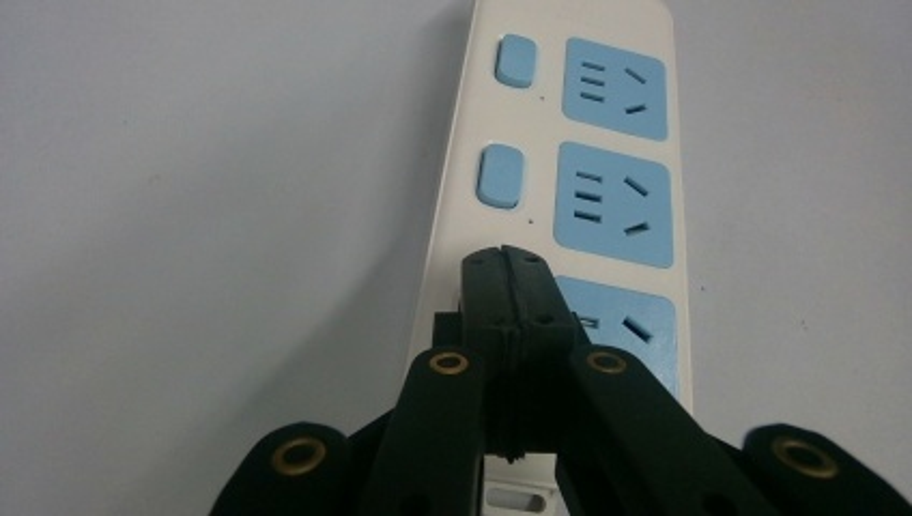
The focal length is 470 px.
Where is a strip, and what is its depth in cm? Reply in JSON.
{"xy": [463, 130], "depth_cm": 13.0}
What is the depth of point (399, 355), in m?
0.13
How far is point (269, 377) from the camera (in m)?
0.12
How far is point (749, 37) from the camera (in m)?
0.21
